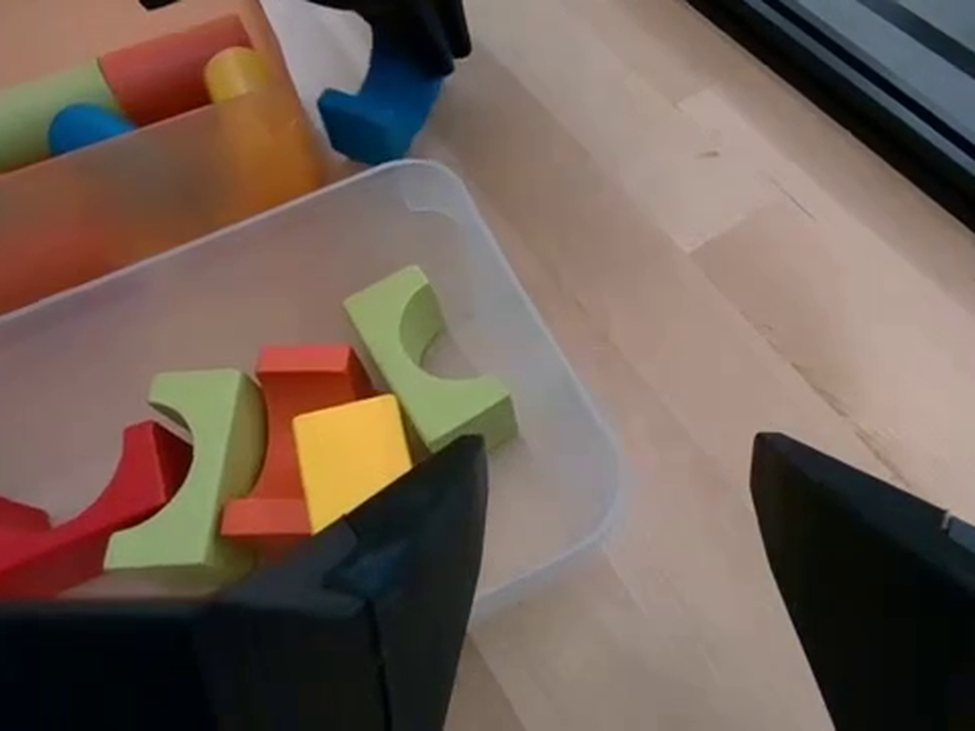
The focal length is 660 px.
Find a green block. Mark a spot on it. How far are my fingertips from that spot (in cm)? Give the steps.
Where the fingertips would meet: at (626, 481), depth ≈ 10.9 cm
Green block: at (173, 547), depth ≈ 18.7 cm
Ahead = object depth − fingertip depth = 18.7 − 10.9 = 7.8 cm
Right of the fingertips ≈ -12.1 cm
Down from the fingertips ≈ 3.2 cm
Straight-line distance = √(ahead² + right² + down²) = √(7.8² + (-12.1)² + 3.2²) = 14.7 cm
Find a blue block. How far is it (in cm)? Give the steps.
Position in the image: (376, 118)
Edges: (342, 152), (411, 60)
Span in pixels = √((411 − 342)² + (152 − 60)²) = 115 px
Actual span ≈ 4.8 cm
Depth = focal length × actual span ÷ span in pixels = 660 × 4.8 ÷ 115 = 27.5 cm
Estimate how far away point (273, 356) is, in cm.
21.0
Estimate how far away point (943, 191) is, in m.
0.270
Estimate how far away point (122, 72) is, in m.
0.279
